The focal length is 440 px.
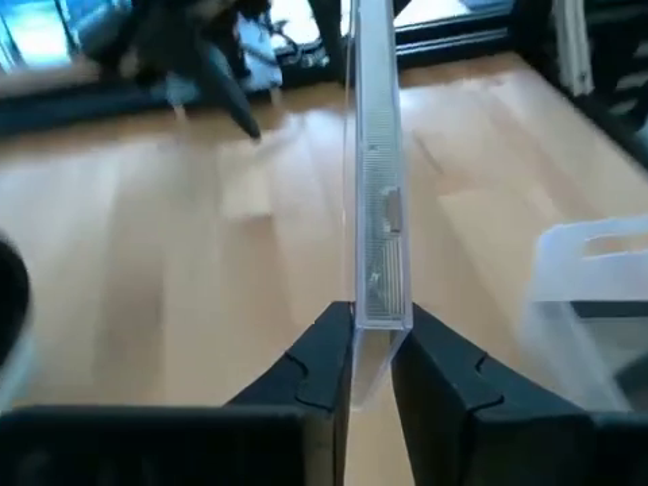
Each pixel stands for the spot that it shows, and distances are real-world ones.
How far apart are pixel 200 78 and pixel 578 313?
0.272m

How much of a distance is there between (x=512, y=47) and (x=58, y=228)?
539mm

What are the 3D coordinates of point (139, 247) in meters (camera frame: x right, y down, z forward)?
(-0.155, 0.004, 0.365)

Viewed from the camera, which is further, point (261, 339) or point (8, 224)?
point (8, 224)

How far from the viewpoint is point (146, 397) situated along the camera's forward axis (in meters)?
0.281

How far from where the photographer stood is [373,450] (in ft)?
0.838

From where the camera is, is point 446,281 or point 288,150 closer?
point 446,281

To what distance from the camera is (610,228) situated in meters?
0.260

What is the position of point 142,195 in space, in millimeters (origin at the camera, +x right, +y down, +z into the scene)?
(-171, -45, 408)

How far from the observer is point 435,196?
0.390 meters

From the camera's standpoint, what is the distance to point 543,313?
0.836 feet

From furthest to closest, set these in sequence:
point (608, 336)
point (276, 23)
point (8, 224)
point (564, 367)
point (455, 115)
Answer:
point (276, 23) → point (455, 115) → point (8, 224) → point (608, 336) → point (564, 367)

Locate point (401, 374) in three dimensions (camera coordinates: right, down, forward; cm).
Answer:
(1.6, 2.8, 9.2)

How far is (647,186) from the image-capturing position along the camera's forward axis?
382 mm

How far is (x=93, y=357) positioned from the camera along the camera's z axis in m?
0.301

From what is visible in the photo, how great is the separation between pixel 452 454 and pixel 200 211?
1.169 ft

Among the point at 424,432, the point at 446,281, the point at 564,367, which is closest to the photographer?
the point at 424,432

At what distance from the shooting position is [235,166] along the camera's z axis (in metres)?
0.429

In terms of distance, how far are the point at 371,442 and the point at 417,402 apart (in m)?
0.198

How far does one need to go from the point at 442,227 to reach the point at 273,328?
163 mm

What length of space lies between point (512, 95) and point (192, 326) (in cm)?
41.3

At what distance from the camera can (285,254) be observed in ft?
1.164

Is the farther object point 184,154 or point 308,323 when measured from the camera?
point 184,154
